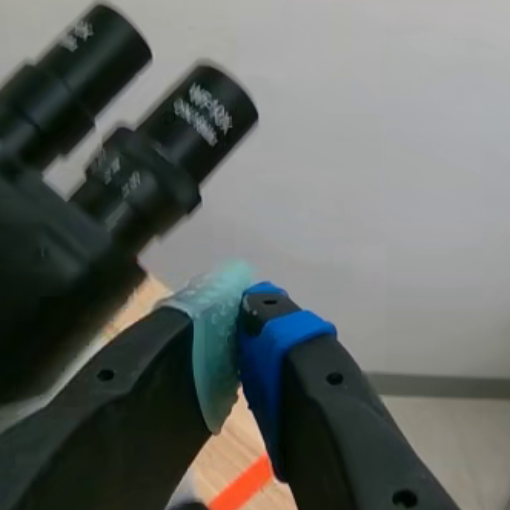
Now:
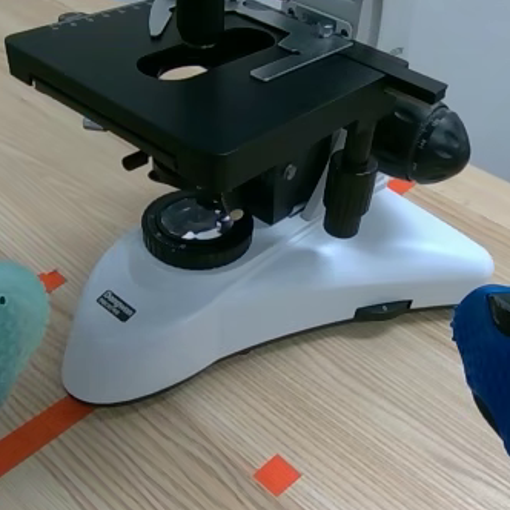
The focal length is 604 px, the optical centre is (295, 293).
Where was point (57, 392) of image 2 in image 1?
out of view
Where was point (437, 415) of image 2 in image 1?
out of view
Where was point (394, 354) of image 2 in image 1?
out of view
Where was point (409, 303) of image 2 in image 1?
out of view
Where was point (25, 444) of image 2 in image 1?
out of view
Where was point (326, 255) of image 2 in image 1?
out of view
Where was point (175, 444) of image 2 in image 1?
out of view
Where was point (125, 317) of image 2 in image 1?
out of view
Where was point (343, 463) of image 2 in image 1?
out of view
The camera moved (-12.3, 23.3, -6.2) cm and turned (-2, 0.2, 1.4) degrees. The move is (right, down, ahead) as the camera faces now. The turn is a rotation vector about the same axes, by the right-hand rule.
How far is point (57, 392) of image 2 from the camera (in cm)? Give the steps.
In image 1: out of view, so can't triangulate
Depth ~ 35.2 cm
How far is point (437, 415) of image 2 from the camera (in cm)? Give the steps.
In image 1: out of view, so can't triangulate
Depth ~ 37.0 cm
